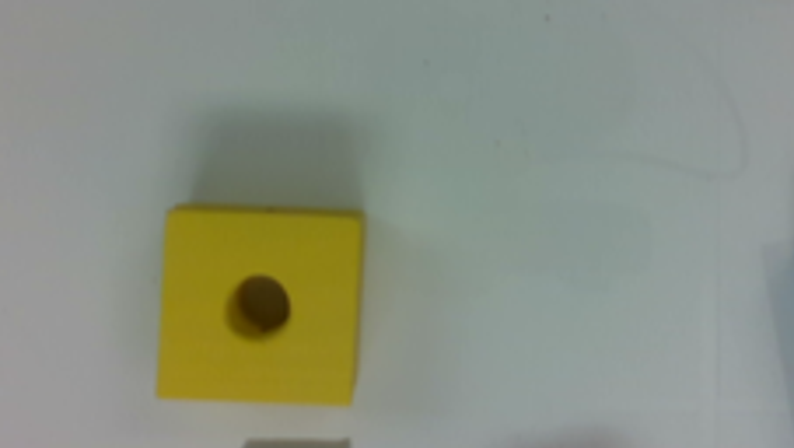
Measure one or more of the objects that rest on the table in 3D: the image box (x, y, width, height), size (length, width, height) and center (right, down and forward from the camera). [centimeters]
1. yellow block with hole: [157, 206, 207, 200]; [5.0, 4.9, 3.0]; [-3.5, 2.0, 28.9] cm

